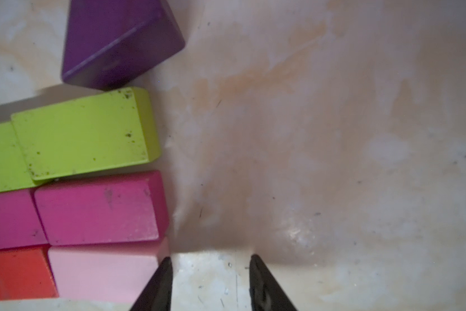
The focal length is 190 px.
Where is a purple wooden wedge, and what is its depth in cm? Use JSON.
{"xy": [117, 42], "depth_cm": 5.9}
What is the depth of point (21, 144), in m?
0.086
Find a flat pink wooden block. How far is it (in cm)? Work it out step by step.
Location: (103, 275)
Edges: (107, 244), (112, 302)
Apparent size = sqrt((112 - 107)^2 + (302 - 244)^2) = 58 px
True size ≈ 3.1 cm
Distance = focal length * true size / apparent size = 190 * 3.1 / 58 = 10.2 cm
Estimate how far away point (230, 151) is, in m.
0.091
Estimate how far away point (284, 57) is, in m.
0.080
